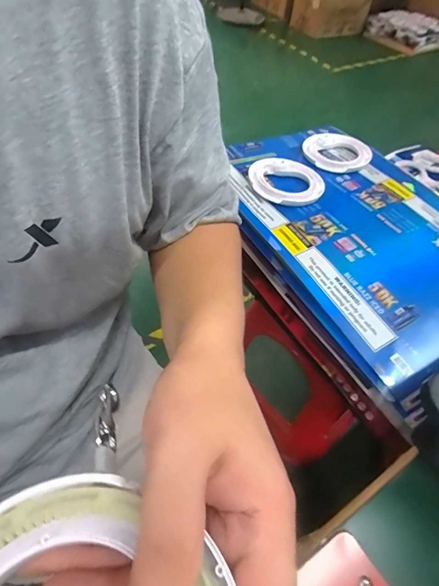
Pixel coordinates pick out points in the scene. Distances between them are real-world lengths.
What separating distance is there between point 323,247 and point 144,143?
0.396 metres

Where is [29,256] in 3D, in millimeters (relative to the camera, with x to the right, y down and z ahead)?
(-116, -22, 223)

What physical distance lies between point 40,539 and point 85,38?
229mm

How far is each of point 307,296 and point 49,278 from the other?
1.220ft

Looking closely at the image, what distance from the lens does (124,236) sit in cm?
26.0

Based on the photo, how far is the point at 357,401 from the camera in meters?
0.530

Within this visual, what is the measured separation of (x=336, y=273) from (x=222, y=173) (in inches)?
11.32

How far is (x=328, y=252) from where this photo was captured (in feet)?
1.836

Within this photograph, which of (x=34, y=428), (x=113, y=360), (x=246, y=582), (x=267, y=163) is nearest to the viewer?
(x=246, y=582)

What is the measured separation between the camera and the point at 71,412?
0.357m

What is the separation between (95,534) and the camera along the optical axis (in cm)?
15.5

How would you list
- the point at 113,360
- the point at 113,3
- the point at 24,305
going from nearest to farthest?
the point at 113,3
the point at 24,305
the point at 113,360

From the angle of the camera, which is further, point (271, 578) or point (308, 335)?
point (308, 335)

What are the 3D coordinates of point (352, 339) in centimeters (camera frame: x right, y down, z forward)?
(17.7, 6.1, 48.8)

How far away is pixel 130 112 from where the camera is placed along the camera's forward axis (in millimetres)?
212

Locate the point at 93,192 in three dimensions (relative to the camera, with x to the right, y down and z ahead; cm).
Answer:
(-7.7, -6.1, 22.4)

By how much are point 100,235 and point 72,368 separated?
14.7 cm

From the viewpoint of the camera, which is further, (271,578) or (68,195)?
(68,195)

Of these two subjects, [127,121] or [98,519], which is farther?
[127,121]

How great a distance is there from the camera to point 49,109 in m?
0.183

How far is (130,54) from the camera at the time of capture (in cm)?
19.1

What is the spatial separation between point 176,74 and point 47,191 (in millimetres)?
99

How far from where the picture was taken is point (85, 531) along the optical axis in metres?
0.156
